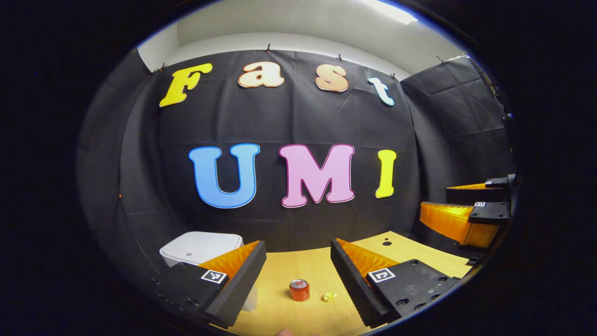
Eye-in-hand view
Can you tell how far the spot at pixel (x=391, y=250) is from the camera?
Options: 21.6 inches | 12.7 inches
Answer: 21.6 inches
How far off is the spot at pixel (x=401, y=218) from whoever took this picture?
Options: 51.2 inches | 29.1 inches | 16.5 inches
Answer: 29.1 inches
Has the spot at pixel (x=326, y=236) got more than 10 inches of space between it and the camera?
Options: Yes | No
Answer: Yes
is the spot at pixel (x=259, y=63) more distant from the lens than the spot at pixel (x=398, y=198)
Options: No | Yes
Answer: No
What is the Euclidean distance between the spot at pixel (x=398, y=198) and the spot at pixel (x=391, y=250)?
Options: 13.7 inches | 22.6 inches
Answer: 13.7 inches
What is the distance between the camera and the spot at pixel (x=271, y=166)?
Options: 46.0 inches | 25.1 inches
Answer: 25.1 inches
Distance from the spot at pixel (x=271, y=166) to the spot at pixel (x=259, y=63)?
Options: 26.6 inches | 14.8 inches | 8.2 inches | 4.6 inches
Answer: 26.6 inches
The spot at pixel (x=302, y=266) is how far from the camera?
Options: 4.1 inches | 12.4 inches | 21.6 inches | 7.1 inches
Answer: 21.6 inches
